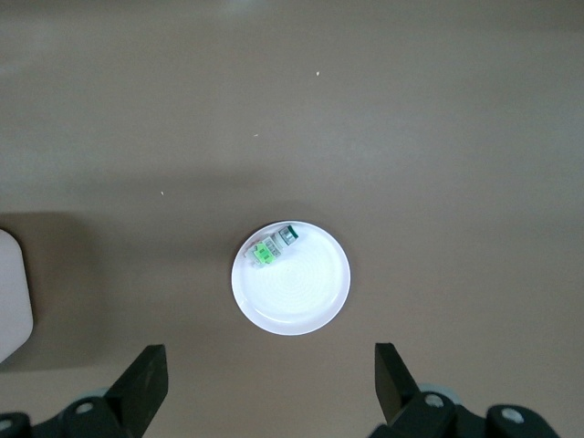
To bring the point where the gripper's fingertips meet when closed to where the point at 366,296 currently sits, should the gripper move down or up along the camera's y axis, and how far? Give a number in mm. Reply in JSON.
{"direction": "down", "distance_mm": 64}

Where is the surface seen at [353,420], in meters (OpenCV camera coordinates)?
(0.104, 0.350, 0.613)

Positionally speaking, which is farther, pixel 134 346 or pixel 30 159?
pixel 134 346

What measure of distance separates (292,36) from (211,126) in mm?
176

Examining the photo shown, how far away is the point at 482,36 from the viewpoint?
1.714 feet

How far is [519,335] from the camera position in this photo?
0.60 metres

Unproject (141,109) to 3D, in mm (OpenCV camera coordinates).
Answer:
(-225, -163, 518)

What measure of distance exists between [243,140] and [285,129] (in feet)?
0.21

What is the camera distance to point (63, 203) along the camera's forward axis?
0.54 meters

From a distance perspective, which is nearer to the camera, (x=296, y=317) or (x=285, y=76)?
(x=285, y=76)

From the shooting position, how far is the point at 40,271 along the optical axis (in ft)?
1.80

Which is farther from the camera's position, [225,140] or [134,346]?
[134,346]

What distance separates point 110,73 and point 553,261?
0.76 metres

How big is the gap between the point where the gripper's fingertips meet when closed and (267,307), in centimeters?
41.4

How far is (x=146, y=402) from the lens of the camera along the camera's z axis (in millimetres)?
128

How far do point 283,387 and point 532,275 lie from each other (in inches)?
18.06

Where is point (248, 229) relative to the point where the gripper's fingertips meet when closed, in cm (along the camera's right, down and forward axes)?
(-6.0, -4.6, 38.9)

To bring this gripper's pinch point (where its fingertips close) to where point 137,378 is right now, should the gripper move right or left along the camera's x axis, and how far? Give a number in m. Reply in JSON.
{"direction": "left", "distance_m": 0.043}

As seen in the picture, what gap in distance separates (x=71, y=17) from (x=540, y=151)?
28.69 inches

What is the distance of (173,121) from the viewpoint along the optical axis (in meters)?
0.52

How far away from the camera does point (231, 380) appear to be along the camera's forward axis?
592 mm

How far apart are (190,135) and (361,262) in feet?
1.08

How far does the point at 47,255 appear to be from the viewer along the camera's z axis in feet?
1.79

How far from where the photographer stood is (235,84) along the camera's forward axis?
519 mm

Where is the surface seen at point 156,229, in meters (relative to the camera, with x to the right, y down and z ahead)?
(-0.213, 0.014, 0.547)
